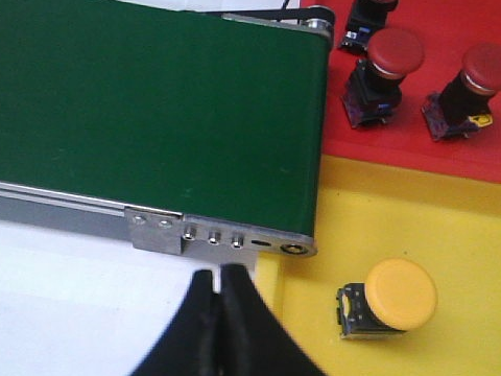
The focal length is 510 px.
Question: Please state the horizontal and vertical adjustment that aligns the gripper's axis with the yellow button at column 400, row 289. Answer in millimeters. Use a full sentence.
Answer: To center the yellow button at column 400, row 289 on the tool axis, the gripper moves 94 millimeters right and 86 millimeters down.

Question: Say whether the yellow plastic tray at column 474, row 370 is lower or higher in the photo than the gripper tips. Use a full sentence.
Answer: The yellow plastic tray at column 474, row 370 is lower in the photo.

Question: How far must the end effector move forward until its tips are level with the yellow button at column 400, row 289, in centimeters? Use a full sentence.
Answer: Measured along the approach axis, the fingertips are short of the yellow button at column 400, row 289 by 13.7 centimeters.

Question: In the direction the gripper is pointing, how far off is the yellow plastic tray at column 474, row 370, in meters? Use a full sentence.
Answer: In the pointing direction, the distance still to close between the jaws and the yellow plastic tray at column 474, row 370 is 0.169 meters.

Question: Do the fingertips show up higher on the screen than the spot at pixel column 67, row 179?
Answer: No.

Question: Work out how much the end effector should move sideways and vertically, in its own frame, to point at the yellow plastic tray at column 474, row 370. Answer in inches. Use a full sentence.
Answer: To center the yellow plastic tray at column 474, row 370 on the tool axis, the gripper moves 6.4 inches right and 6.6 inches down.

